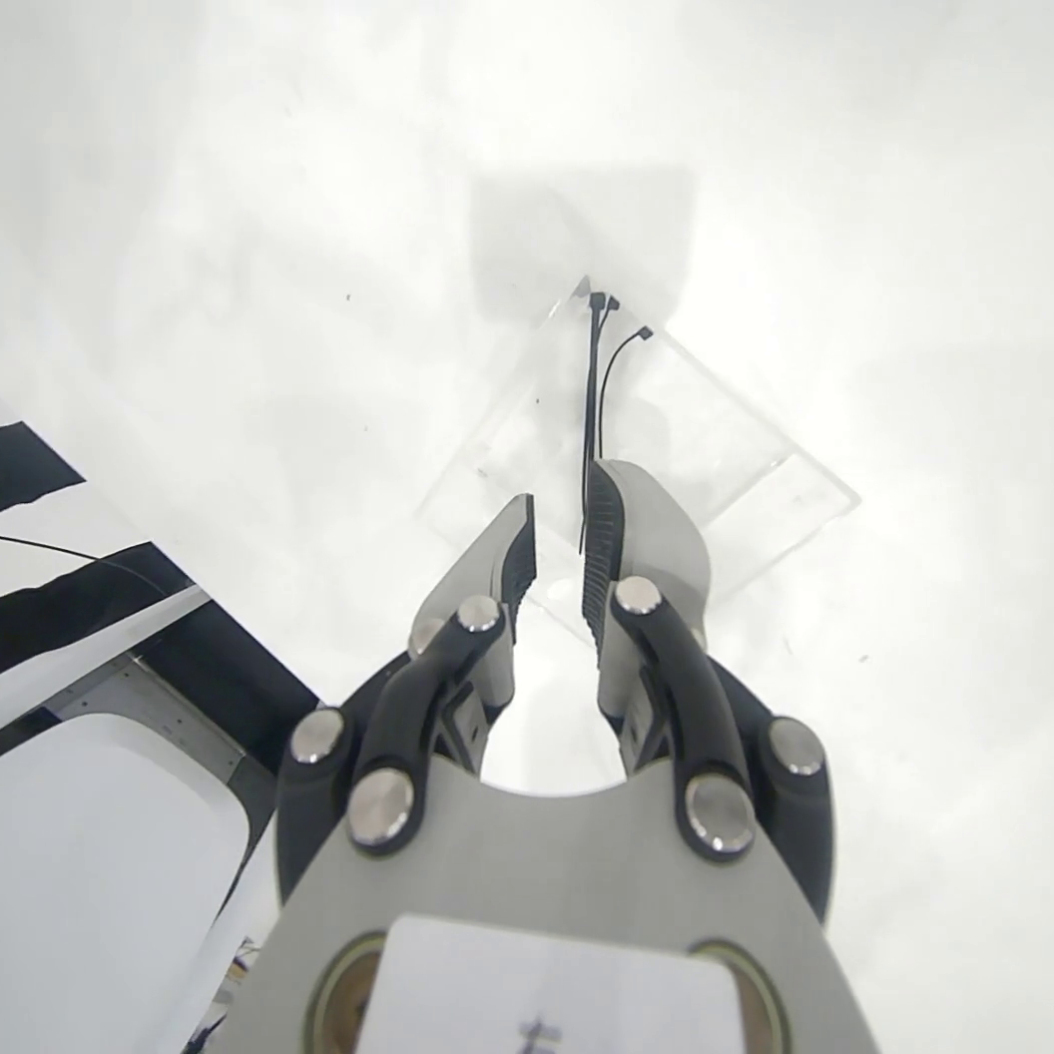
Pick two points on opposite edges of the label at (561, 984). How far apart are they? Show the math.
Physical size ≈ 3.6 cm
Edges: (374, 984), (735, 984)
Apparent size = 735 − 374 = 361 px
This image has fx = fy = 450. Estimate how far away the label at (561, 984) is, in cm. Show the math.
Depth = focal length × physical size ÷ apparent size = 450 × 3.6 ÷ 361 = 4.5 cm
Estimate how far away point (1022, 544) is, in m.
0.15
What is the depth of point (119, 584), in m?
0.72
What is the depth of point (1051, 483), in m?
0.14
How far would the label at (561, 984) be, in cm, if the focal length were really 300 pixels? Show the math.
Depth = focal length × physical size ÷ apparent size = 300 × 3.6 ÷ 361 = 3.0 cm
